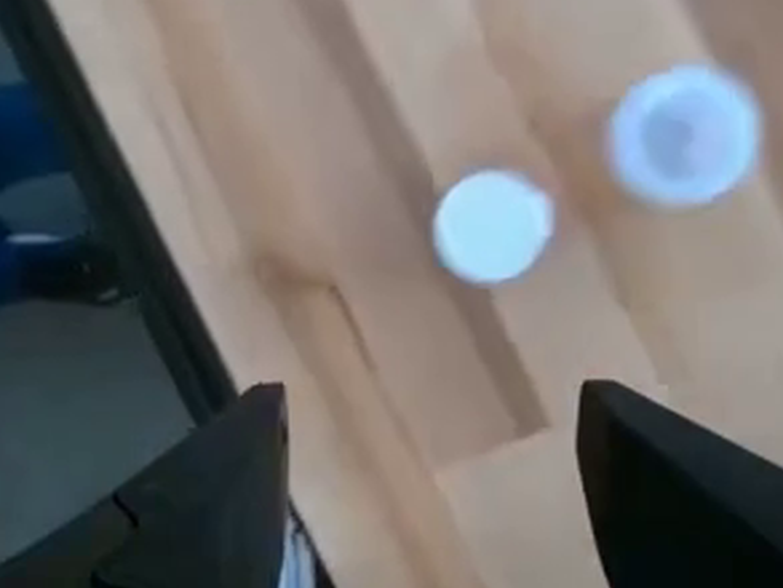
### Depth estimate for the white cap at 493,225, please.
approximately 20.7 cm

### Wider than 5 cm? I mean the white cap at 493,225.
no

